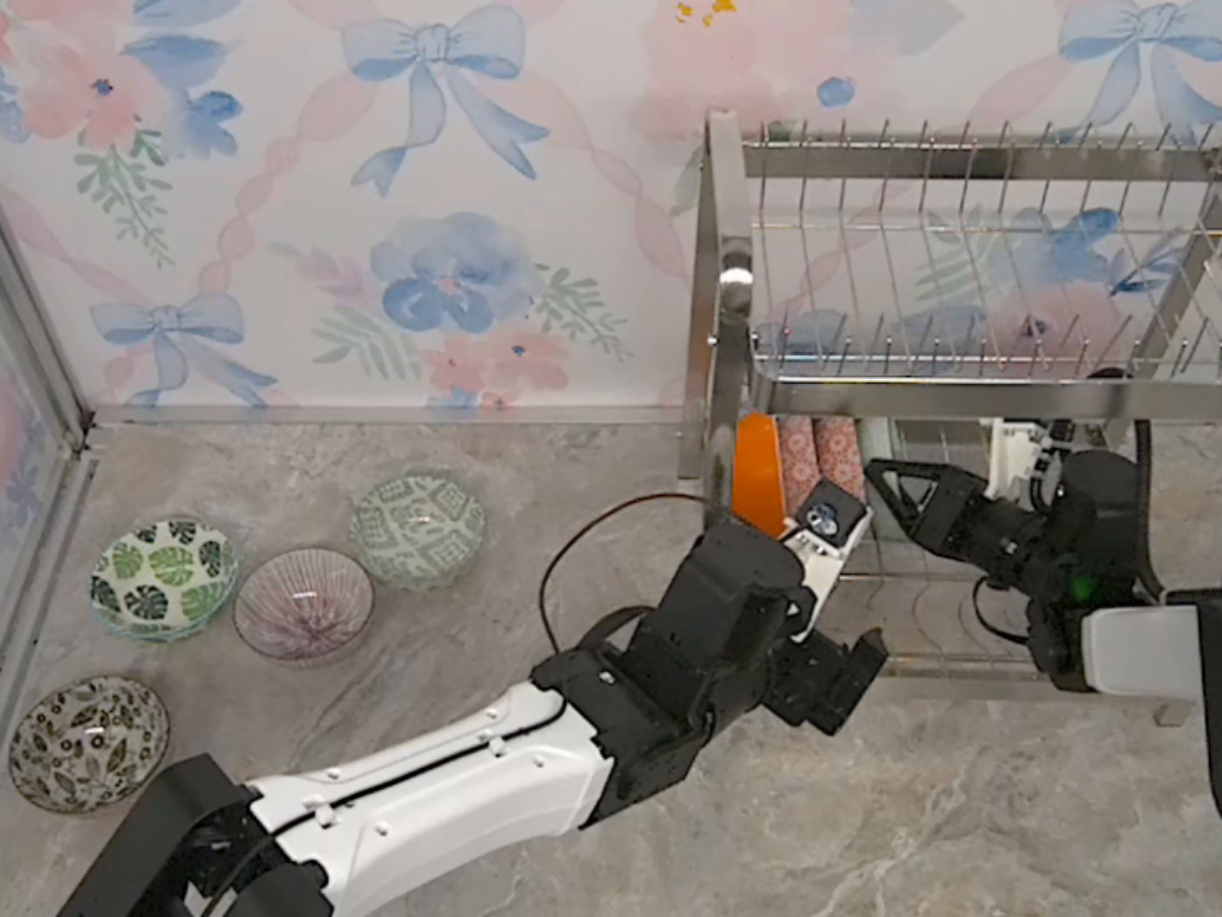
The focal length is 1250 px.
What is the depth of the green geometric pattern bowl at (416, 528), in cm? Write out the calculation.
Endpoints: (373, 572), (460, 485)
True size: about 10.8 cm
Apparent size = sqrt((460 - 373)^2 + (572 - 485)^2) = 123 px
Depth = focal length * true size / apparent size = 1250 * 10.8 / 123 = 109.8 cm
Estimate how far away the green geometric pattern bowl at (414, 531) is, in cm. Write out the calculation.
Endpoints: (369, 485), (460, 577)
True size: about 11.4 cm
Apparent size = sqrt((460 - 369)^2 + (577 - 485)^2) = 129 px
Depth = focal length * true size / apparent size = 1250 * 11.4 / 129 = 110.5 cm
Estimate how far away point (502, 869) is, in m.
0.931
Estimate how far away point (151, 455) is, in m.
1.205
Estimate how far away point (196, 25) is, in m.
0.968
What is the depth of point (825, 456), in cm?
103.3
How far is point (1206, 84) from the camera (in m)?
1.006
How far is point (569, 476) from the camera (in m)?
1.190
